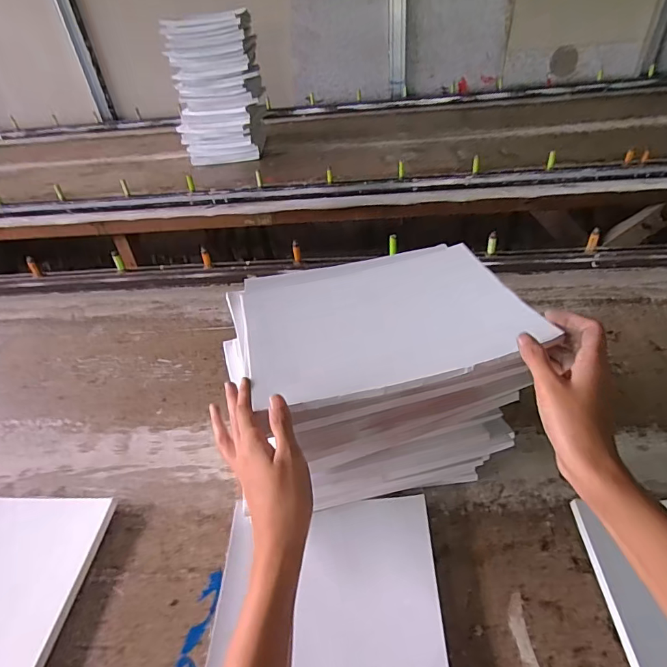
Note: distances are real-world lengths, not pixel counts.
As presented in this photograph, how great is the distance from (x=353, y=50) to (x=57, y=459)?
2.057 m

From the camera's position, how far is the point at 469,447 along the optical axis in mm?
506

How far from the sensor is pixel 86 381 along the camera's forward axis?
0.741 meters

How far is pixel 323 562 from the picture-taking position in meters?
0.467

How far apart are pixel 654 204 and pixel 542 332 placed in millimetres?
1069

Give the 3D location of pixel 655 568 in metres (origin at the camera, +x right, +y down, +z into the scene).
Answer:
(0.201, 0.147, 0.281)

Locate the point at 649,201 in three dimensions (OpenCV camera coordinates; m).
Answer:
(0.819, -0.341, 1.164)

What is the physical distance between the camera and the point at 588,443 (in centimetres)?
30.5

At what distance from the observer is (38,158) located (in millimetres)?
1772

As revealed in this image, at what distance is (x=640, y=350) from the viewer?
0.687m

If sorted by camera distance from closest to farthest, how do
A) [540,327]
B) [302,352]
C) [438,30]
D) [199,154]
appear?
[540,327]
[302,352]
[199,154]
[438,30]

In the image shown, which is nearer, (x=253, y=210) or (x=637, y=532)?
(x=637, y=532)

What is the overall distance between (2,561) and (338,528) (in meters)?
0.384

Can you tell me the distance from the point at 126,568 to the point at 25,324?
24.00 inches

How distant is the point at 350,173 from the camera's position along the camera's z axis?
1.326 m

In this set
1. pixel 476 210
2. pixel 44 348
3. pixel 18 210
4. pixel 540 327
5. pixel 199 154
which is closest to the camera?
pixel 540 327

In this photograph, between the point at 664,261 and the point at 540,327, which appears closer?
the point at 540,327

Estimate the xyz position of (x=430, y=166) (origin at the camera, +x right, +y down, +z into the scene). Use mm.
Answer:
(286, -490, 1318)

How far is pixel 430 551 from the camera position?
18.71 inches

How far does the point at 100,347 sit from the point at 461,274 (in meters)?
0.650

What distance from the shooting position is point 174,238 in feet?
5.780

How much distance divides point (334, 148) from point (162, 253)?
0.799 m
